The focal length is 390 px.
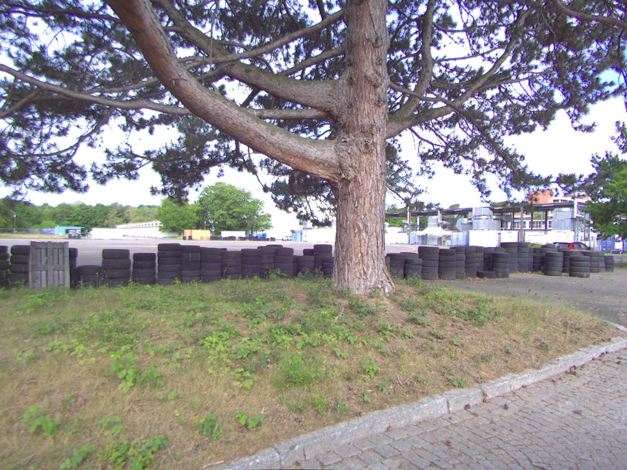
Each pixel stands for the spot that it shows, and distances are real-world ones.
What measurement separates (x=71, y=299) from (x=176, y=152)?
3.71 meters

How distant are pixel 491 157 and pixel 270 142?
22.0ft

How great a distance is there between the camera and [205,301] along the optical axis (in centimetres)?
669

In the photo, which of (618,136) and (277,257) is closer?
(277,257)

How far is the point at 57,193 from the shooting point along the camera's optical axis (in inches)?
334

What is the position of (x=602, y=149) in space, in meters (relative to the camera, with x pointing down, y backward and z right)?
(-5.43, -26.34, 18.93)

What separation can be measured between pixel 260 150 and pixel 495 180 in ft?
23.1

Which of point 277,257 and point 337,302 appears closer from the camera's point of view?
point 337,302

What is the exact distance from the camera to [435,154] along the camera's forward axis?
14977 mm

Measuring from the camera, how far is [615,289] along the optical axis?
38.1 feet

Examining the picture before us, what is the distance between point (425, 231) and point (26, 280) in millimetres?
77888

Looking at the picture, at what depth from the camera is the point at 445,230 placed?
245ft

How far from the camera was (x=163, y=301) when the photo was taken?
6.34 meters

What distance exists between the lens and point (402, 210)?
10.5 metres

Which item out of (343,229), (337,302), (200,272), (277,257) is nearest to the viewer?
(337,302)

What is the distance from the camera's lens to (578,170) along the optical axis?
10951 mm

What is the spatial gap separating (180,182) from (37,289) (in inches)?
167

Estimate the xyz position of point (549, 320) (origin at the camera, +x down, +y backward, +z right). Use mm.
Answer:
(1284, -6163, 3652)

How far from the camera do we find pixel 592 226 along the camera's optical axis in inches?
976

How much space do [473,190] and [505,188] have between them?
3.08 feet

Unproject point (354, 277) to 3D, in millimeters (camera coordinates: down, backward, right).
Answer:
(705, -6779, 699)

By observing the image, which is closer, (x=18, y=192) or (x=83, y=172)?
(x=18, y=192)

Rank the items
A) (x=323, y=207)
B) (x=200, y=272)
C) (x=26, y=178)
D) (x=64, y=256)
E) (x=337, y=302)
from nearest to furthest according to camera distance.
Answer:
(x=337, y=302) → (x=26, y=178) → (x=64, y=256) → (x=200, y=272) → (x=323, y=207)
